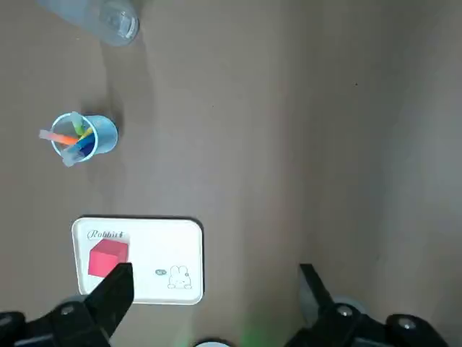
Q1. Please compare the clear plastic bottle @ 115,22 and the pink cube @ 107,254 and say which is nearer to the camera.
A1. clear plastic bottle

